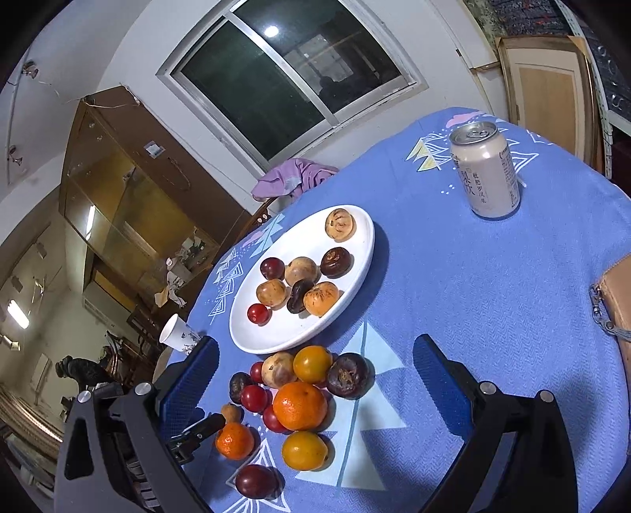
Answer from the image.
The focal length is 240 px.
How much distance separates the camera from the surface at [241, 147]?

141.1cm

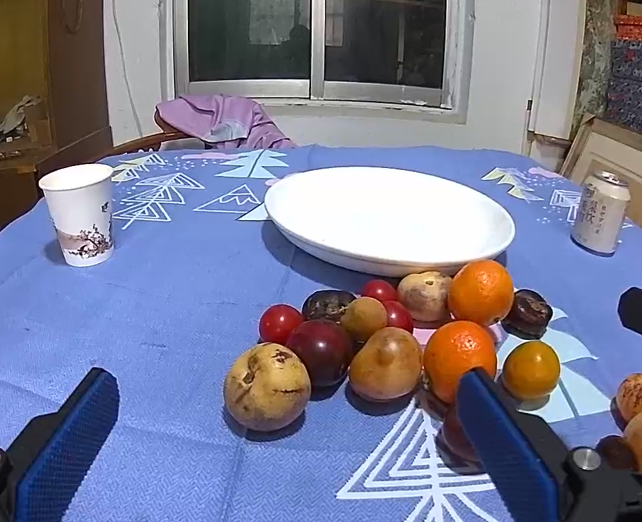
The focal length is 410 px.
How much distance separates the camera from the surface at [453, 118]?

151.3cm

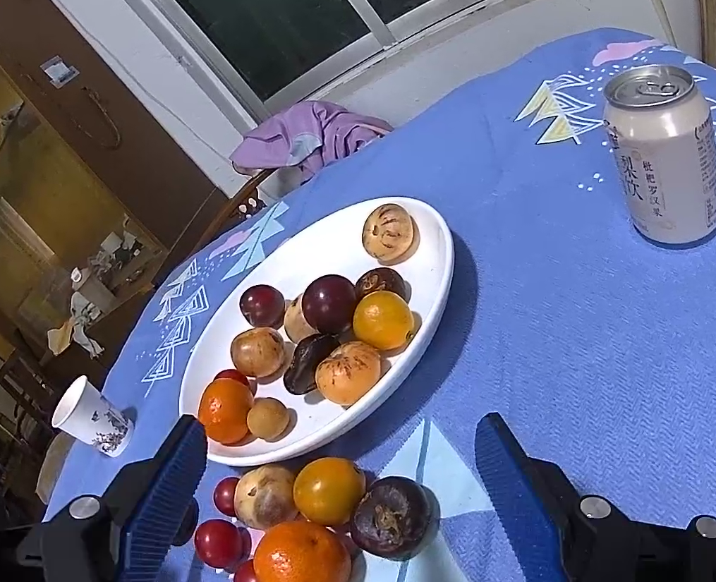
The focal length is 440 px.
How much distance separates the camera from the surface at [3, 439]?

260.0cm

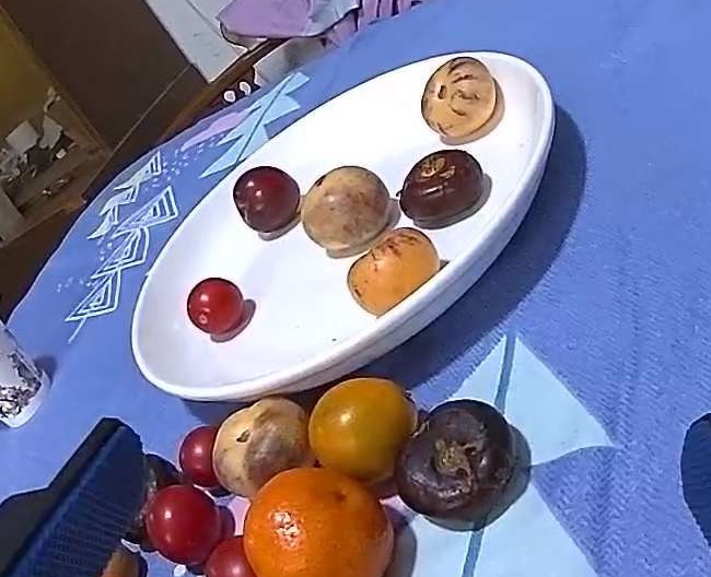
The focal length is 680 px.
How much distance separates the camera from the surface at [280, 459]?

24.6cm

